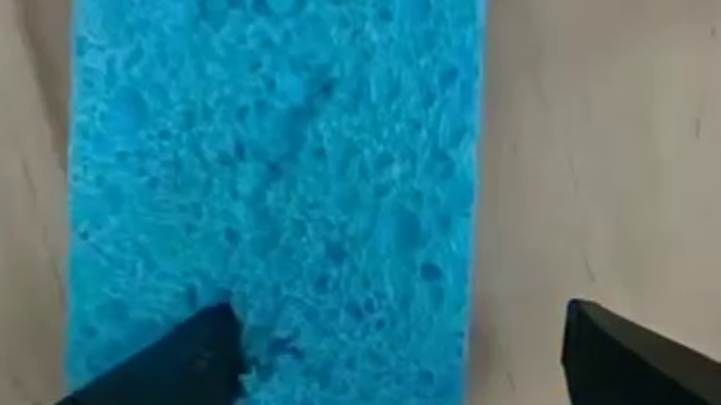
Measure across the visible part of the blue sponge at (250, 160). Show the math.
True size ≈ 6.3 cm
Opposite edges: (71, 155), (475, 168)
Apparent size = √((475 − 71)² + (168 − 155)²) = 404 px
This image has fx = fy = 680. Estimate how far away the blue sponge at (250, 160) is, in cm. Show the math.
Distance from the camera = focal length × true size ÷ apparent size = 680 × 6.3 ÷ 404 = 10.6 cm
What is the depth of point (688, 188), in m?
0.13
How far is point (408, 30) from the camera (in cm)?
10.4
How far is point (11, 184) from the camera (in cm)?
12.4
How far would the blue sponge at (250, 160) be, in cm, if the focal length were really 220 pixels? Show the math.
Distance from the camera = focal length × true size ÷ apparent size = 220 × 6.3 ÷ 404 = 3.4 cm
